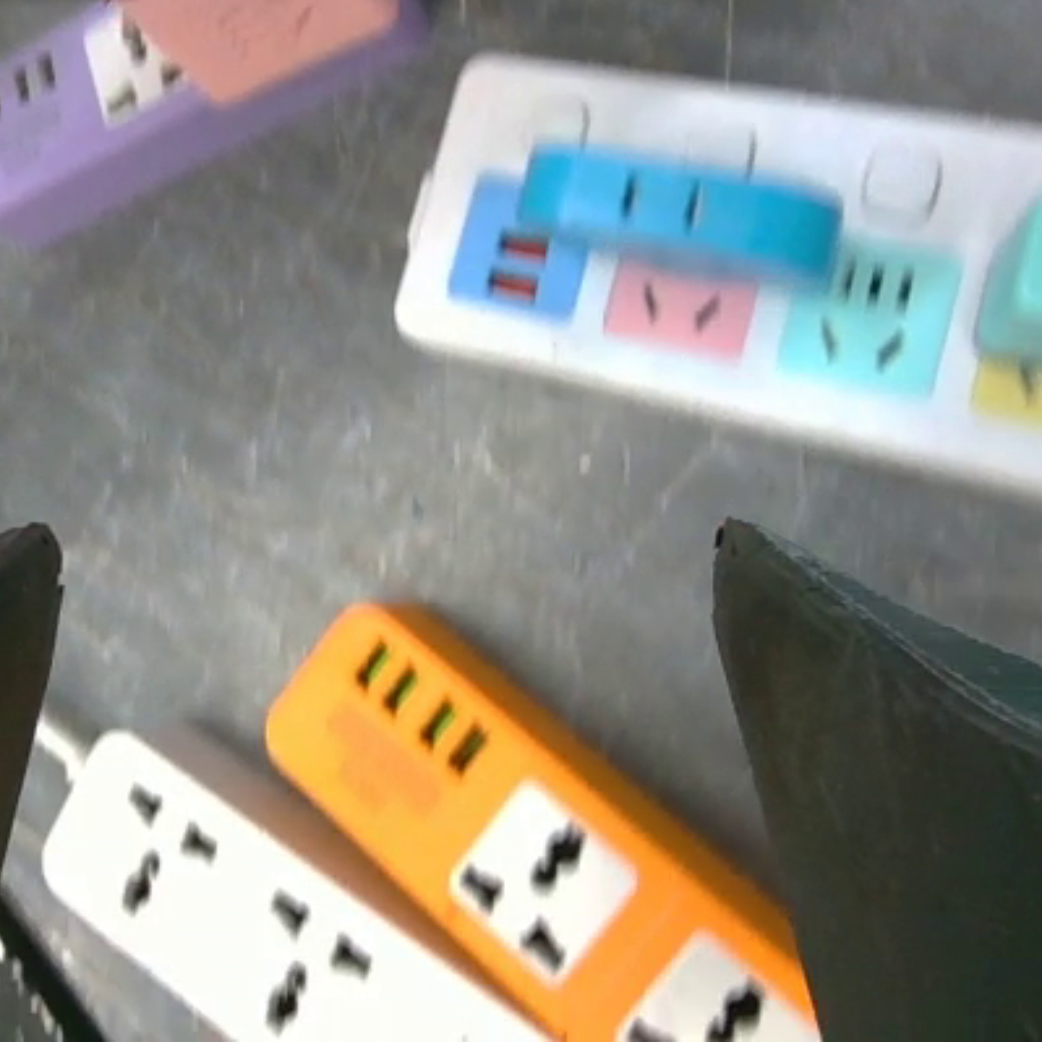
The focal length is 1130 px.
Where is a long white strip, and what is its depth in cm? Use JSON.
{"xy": [964, 325], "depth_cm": 24.8}
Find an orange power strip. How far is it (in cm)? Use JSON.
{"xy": [521, 821], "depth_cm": 26.5}
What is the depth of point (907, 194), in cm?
25.6
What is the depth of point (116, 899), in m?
0.300
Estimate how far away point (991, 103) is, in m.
0.281
